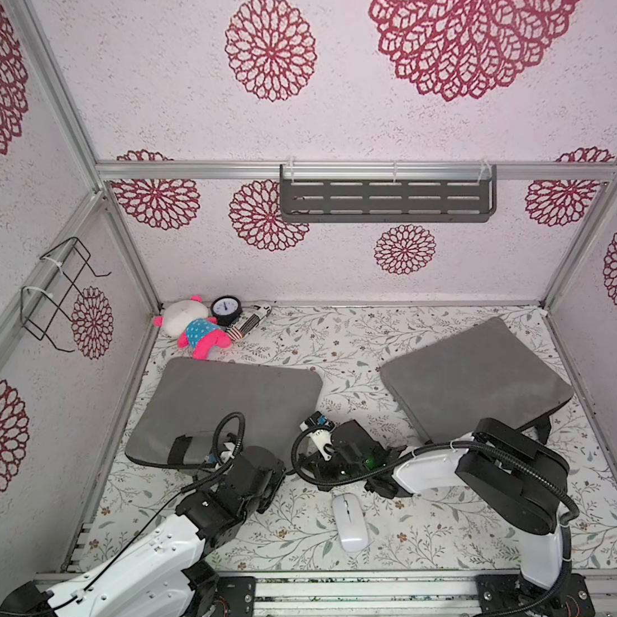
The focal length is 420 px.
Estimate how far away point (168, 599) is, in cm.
59.5
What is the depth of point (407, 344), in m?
1.146
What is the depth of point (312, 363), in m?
1.108
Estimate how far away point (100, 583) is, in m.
0.473
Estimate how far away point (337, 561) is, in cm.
80.1
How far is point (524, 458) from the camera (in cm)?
52.6
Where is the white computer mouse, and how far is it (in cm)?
(352, 527), 82.1 cm
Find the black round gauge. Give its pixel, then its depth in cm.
(227, 309), 119.6 cm
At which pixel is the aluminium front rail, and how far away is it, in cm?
(285, 596), 76.8 cm
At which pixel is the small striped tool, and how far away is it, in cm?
(235, 332), 112.5 cm
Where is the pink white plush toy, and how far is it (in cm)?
(190, 320), 110.9 cm
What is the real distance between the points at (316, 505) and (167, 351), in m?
0.587
